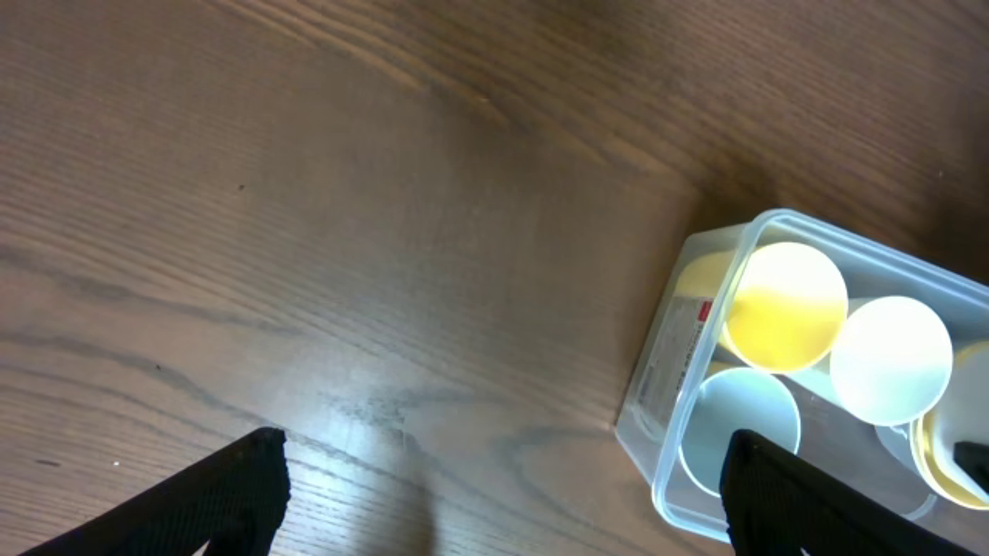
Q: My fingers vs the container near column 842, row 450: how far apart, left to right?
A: right by 10.8 in
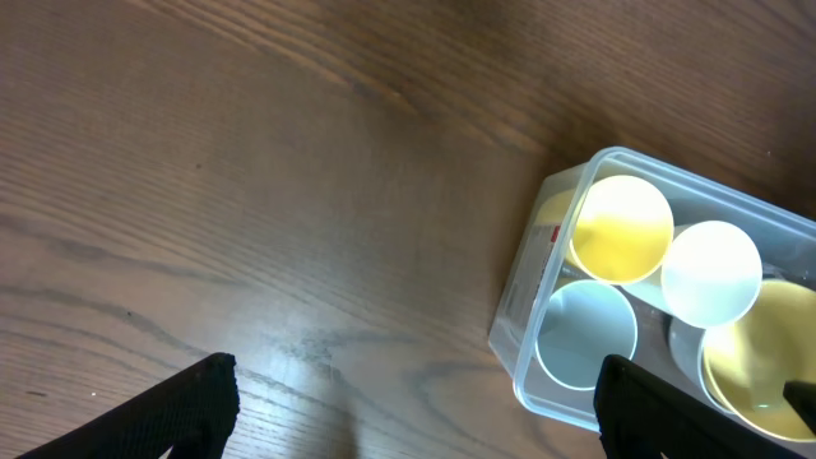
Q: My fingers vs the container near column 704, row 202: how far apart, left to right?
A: right by 8.4 in
